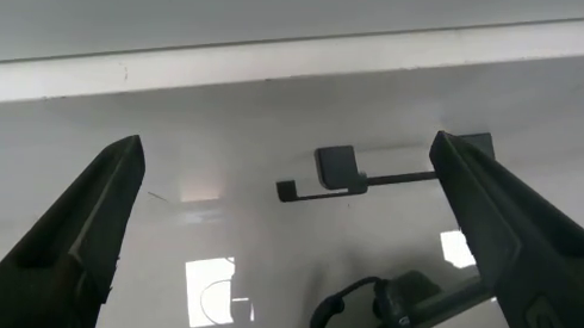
Between point <563, 276> and point <119, 155>, what's closest to the camera?
=> Point <563, 276>.
How far does the camera sit from point <483, 191>?
=> 10.1cm.
From the camera's point of view, is point <13, 302> or point <539, 212> farther away?
=> Point <539, 212>.
What is the Euclidean distance between point <101, 257> and point <536, 224>?
=> 9.8cm.
How far is point <101, 257> from me, looking through this camera?
=> 8.8cm.
Give the depth of point <536, 224> relative to the camera.
=> 8.8cm.
